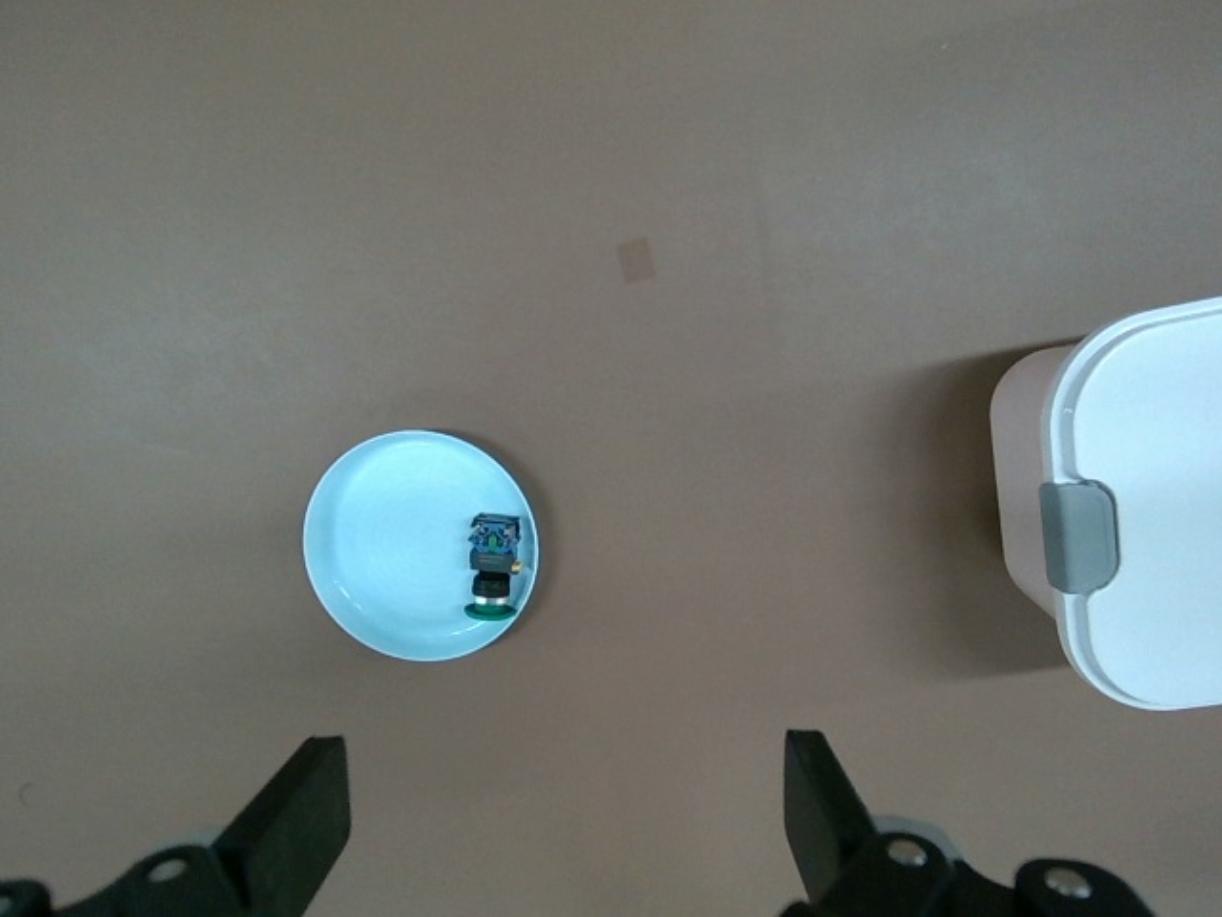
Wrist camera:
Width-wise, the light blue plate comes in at 186 mm.
